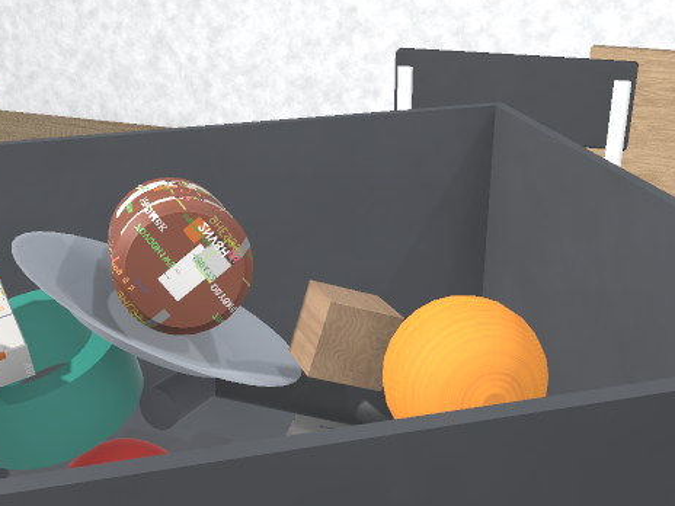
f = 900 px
Looking through the camera, the jar @ [178, 258] is about 46.7cm away.
The block @ [344, 335] sits 46.2cm from the camera.
From the look of it, the spot at pixel [457, 157] is 70.0cm from the camera.
The spot at pixel [409, 82] and the spot at pixel [213, 390] differ in depth, and the closer of them is the spot at pixel [213, 390].
The distance of the spot at pixel [506, 239] from the block @ [344, 335] is about 27.2cm.
